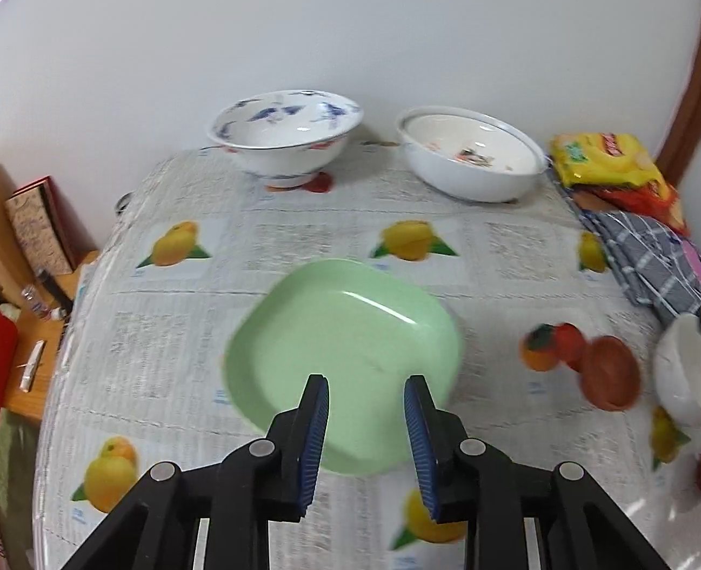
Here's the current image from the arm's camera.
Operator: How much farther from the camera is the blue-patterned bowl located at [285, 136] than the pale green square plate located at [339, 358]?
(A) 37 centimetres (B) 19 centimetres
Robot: B
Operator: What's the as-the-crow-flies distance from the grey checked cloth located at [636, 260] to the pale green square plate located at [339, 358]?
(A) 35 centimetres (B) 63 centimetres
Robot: A
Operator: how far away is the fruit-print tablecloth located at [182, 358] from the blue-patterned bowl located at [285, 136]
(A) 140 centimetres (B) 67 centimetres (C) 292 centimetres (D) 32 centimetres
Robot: D
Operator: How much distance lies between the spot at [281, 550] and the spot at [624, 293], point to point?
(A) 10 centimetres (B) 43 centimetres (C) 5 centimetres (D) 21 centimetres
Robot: B
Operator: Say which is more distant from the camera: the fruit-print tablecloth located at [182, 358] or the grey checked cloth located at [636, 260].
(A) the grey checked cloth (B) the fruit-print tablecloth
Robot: A
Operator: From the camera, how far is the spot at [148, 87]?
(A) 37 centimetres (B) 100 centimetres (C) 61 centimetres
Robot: A
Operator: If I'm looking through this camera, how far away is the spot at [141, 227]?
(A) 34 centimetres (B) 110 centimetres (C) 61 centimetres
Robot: A
